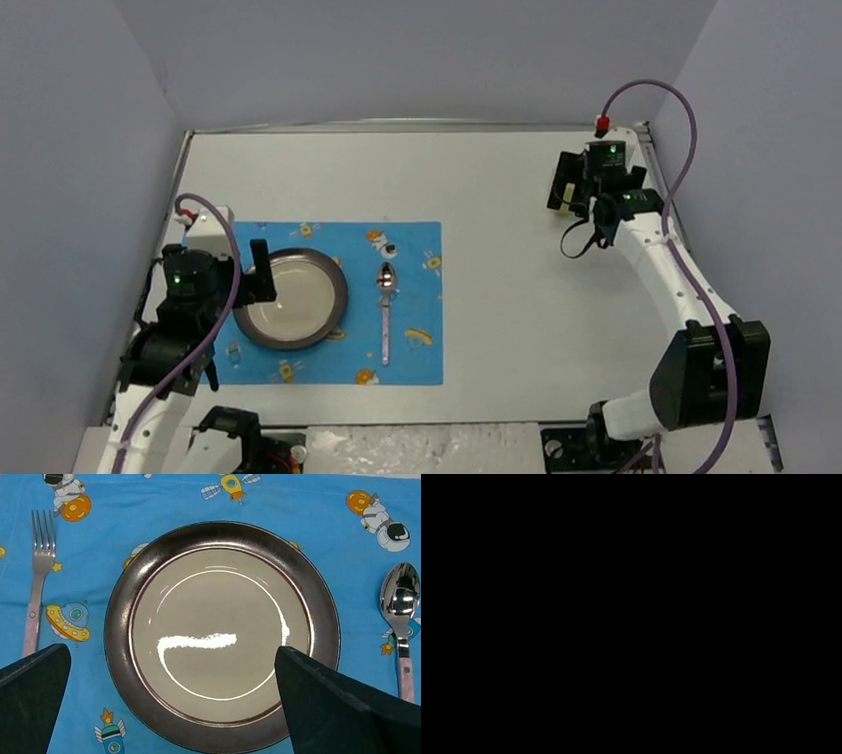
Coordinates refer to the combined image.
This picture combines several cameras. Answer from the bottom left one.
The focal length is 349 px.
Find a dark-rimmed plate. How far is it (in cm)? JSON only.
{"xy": [118, 634], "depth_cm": 33.0}
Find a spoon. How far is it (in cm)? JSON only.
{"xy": [400, 616], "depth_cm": 34.9}
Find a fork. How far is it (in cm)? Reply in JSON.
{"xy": [36, 602], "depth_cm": 36.1}
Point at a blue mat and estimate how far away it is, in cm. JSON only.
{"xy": [172, 491], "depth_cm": 38.7}
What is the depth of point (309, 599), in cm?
34.0
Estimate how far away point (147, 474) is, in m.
0.39
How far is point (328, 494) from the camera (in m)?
0.39
